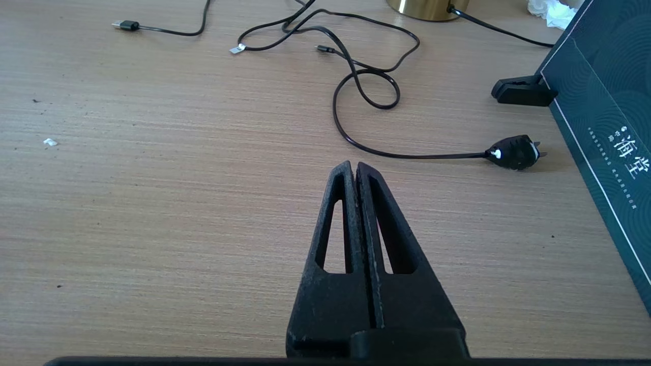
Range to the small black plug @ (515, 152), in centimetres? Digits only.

28.9

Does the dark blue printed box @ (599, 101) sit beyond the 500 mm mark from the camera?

No.

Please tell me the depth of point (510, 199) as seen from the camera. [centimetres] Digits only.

28.4

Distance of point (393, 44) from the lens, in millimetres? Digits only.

404

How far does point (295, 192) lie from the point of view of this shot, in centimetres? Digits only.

27.6

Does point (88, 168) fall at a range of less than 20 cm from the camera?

No.

